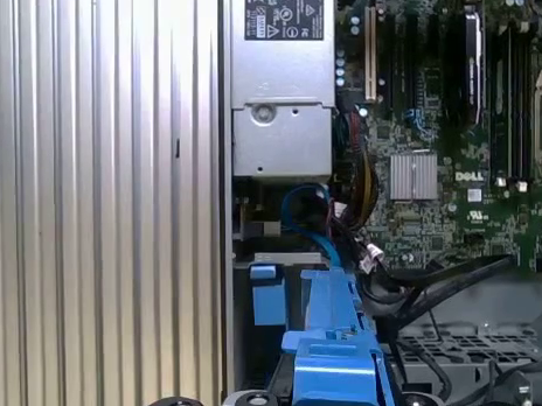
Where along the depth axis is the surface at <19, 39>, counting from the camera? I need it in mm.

Approximately 478 millimetres.

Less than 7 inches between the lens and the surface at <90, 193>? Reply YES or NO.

NO.

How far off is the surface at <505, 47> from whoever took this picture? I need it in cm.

Approximately 41.3 centimetres.

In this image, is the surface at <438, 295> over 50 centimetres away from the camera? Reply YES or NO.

NO.

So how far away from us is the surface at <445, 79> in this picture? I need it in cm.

43.0 centimetres, roughly.

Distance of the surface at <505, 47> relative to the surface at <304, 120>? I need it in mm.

Close to 241 millimetres.

